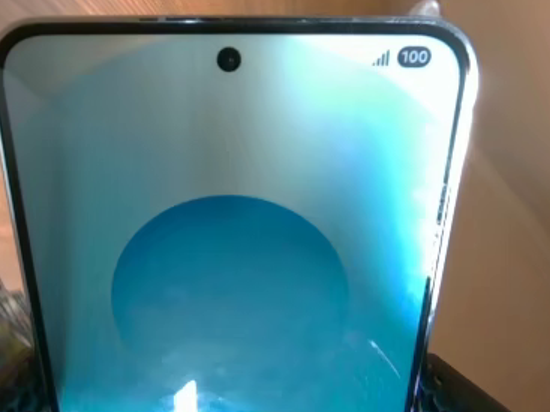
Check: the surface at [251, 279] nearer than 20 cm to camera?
yes
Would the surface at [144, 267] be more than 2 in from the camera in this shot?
yes
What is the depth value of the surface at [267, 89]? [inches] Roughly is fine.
approx. 3 in
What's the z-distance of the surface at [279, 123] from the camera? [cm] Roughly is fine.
approx. 7 cm
